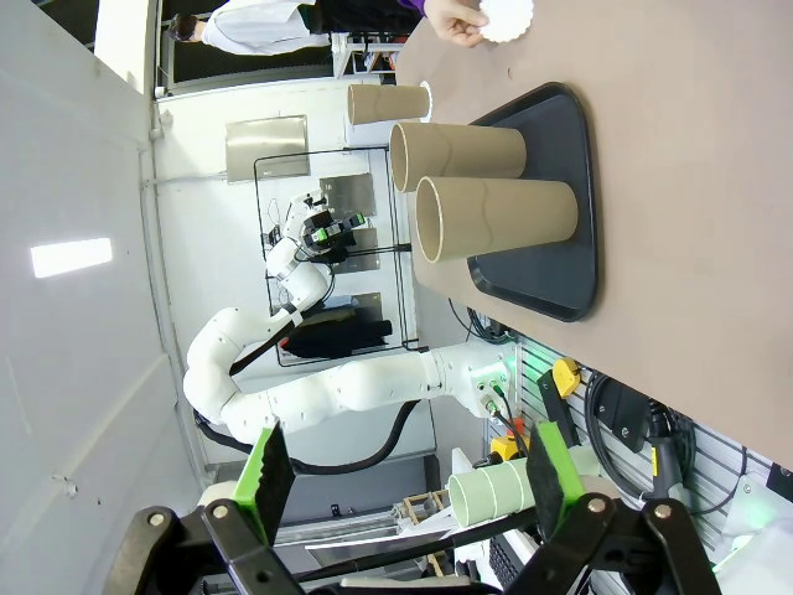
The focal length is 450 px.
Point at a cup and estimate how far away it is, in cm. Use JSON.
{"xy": [425, 149], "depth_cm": 47.8}
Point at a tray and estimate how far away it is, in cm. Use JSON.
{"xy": [549, 279], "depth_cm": 52.4}
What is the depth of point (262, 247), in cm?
411.4
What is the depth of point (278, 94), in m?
4.00
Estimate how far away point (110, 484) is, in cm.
231.8
